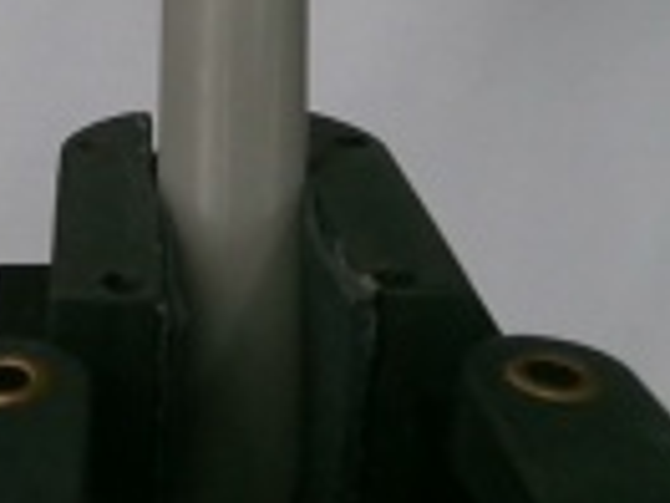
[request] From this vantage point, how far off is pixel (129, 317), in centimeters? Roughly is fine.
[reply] 8 cm
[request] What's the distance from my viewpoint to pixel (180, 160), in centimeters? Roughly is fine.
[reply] 9 cm
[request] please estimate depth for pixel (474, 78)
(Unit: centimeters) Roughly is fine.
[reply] 36 cm
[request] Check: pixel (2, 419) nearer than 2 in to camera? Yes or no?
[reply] no
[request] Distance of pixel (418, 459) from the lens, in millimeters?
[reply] 83 mm
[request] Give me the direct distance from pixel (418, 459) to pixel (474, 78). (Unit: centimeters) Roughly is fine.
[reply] 28 cm
